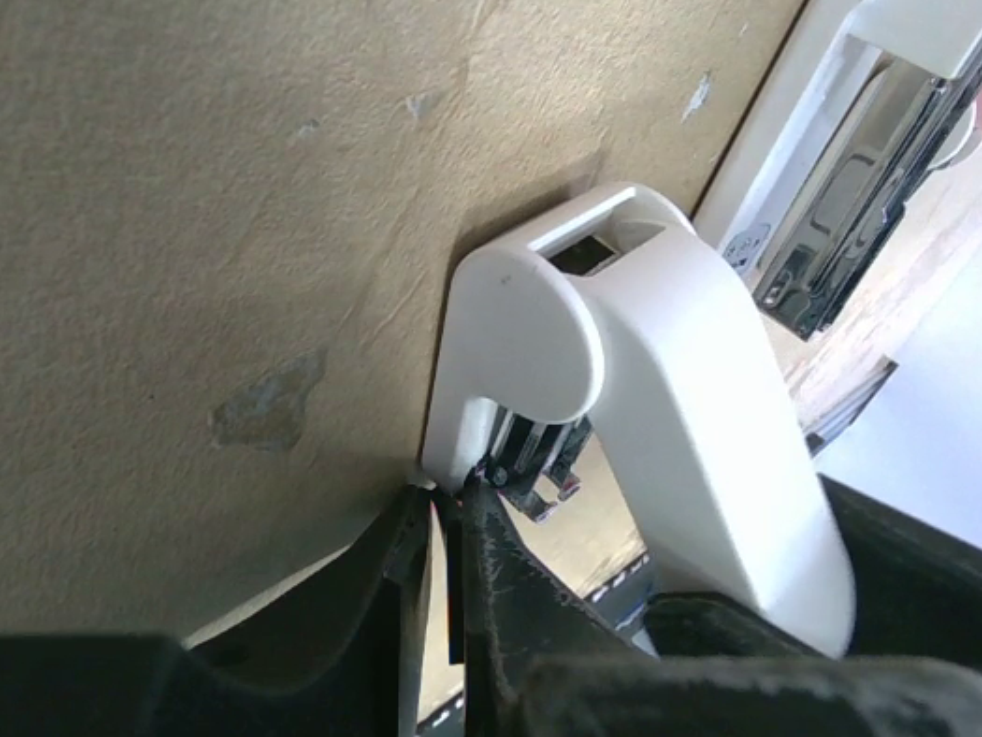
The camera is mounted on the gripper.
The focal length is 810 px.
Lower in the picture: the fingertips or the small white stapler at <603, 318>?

the fingertips

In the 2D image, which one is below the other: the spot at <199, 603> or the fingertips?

the spot at <199, 603>

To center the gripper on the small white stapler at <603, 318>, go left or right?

right

